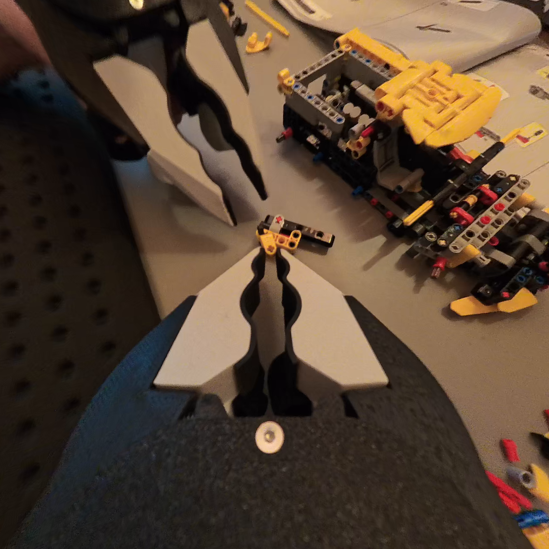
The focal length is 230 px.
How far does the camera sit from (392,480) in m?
0.044

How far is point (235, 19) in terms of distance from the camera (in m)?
0.279

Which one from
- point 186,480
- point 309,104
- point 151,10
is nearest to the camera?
point 186,480

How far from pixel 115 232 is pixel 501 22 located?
0.442 metres

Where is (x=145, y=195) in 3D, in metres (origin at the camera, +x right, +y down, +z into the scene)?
(-0.110, -0.068, 0.201)

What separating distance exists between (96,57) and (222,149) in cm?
8.7

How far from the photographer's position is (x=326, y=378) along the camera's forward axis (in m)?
0.065

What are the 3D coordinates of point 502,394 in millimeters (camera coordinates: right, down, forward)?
(143, 76, 147)

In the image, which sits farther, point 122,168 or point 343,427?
point 122,168

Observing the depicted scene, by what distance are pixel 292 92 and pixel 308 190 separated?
0.251ft

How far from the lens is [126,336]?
5.64 inches

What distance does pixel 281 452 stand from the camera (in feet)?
0.156

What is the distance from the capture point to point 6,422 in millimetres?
125

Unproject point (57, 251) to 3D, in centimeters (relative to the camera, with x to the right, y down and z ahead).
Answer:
(-14.8, -1.6, 16.0)

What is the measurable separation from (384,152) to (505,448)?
8.04 inches

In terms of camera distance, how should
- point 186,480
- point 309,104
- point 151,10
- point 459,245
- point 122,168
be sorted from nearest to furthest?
point 186,480 → point 151,10 → point 459,245 → point 309,104 → point 122,168

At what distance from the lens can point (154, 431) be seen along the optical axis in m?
0.054

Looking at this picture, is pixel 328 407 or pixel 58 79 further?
pixel 58 79

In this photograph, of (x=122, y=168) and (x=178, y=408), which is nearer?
(x=178, y=408)

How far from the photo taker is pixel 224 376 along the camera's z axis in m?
0.066

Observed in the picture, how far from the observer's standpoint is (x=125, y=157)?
6.52 inches

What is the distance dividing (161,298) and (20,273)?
0.088 m
